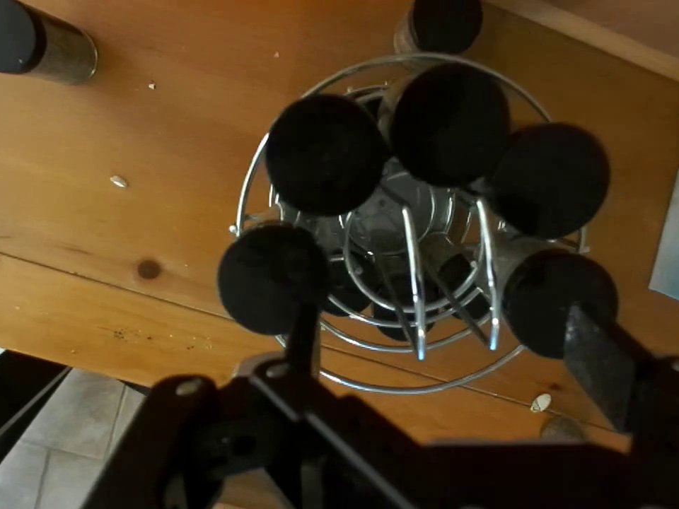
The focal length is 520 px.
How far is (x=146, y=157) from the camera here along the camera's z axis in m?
0.400

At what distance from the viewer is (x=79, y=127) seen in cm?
39.3

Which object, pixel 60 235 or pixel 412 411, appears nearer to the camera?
pixel 60 235

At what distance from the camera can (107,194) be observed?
0.404 metres

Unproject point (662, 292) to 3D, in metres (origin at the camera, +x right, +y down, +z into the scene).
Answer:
(0.261, 0.031, 0.414)

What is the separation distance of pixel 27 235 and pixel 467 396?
387mm

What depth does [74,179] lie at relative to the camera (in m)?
0.401

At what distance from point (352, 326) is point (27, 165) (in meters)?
0.279

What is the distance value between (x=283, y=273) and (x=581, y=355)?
10.3cm

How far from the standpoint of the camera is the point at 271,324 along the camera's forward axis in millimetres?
197

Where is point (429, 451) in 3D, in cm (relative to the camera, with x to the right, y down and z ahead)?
(1.4, 3.2, 8.3)

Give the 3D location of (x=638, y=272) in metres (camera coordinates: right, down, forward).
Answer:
(0.252, 0.015, 0.433)

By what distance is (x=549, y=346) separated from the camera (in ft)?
0.681

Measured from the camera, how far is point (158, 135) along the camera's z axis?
0.396 metres

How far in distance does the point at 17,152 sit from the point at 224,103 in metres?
0.159

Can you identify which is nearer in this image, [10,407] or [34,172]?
[34,172]

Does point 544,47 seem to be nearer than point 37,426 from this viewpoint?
Yes

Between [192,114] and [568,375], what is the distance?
1.261 feet

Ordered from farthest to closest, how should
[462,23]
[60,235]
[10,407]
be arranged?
[10,407]
[60,235]
[462,23]

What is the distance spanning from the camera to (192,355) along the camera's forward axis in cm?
43.9

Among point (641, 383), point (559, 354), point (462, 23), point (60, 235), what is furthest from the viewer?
point (60, 235)

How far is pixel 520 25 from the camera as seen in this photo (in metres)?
0.383

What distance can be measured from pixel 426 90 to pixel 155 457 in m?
0.140
